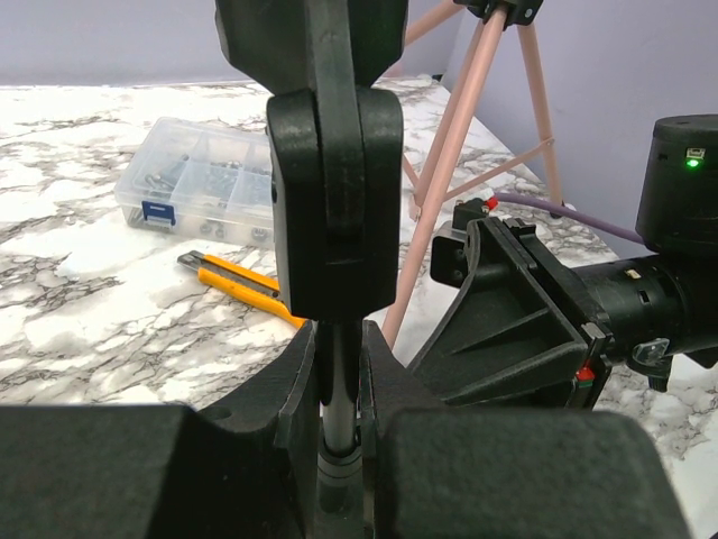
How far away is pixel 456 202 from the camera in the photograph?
1.797ft

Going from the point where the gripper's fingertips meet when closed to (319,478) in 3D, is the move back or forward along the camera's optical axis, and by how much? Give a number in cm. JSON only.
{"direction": "back", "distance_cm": 3.6}

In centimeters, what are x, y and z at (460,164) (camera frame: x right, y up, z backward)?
(13.8, 15.6, -61.9)

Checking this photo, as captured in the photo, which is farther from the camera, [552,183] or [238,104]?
[238,104]

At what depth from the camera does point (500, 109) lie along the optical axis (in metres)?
0.713

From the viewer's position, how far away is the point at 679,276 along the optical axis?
0.222 metres

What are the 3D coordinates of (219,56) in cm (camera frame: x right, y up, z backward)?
(-20.4, 31.0, -62.1)

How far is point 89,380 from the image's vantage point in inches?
12.55

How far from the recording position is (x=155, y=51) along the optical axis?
577 mm

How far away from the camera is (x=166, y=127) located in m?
0.465

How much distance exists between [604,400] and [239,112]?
54.4cm

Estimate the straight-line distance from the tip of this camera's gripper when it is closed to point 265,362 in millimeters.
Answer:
228

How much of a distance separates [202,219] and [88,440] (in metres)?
0.405

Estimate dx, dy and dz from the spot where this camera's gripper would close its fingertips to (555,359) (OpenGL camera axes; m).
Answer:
(0.083, -0.015, -0.025)

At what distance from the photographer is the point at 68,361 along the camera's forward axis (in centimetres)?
32.4

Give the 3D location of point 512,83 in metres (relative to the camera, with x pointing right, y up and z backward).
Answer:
(0.235, 0.301, -0.687)

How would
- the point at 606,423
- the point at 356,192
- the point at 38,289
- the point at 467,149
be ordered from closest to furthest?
the point at 606,423
the point at 356,192
the point at 38,289
the point at 467,149

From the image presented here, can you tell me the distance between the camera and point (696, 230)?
0.687 ft

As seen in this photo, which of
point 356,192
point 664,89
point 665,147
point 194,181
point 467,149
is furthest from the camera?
point 467,149

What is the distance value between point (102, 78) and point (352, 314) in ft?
2.125

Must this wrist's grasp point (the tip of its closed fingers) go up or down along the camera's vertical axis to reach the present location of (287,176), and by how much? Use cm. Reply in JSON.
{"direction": "up", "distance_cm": 3.5}

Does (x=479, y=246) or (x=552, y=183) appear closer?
(x=479, y=246)

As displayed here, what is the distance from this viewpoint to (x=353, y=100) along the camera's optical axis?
0.230 feet

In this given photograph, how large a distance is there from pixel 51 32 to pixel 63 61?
3.4 centimetres

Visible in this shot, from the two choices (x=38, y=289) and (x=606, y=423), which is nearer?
(x=606, y=423)

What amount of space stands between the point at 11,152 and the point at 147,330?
0.272 metres

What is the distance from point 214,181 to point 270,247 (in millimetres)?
84
